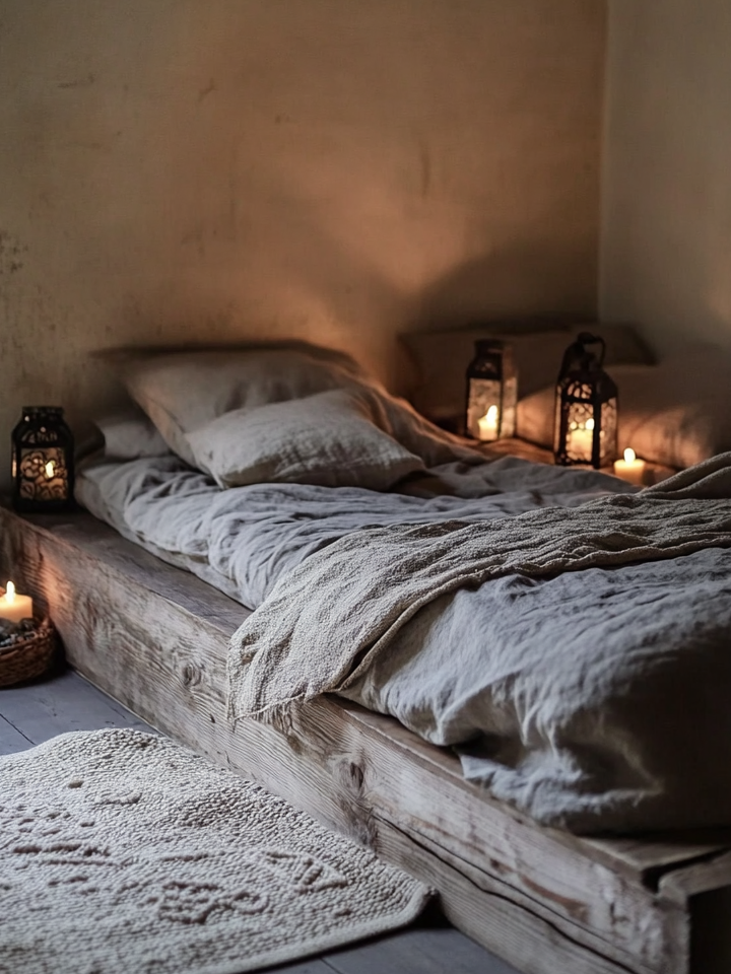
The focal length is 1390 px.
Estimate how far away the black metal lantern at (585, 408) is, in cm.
337.9
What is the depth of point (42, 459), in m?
3.219
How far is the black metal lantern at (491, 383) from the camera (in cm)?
360.5
